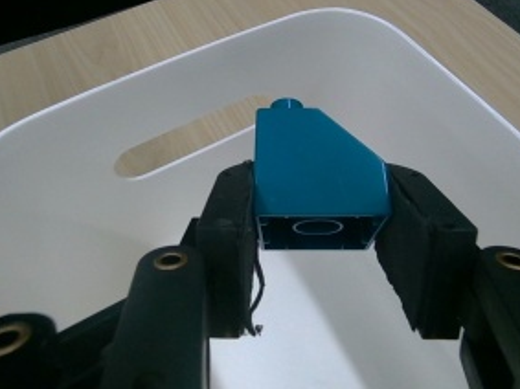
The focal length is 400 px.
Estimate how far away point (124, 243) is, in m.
0.22
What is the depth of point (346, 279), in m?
0.26
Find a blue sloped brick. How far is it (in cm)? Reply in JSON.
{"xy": [315, 180], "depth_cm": 9.1}
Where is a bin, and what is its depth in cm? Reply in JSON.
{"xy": [32, 215], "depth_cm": 16.0}
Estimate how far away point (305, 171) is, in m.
0.09
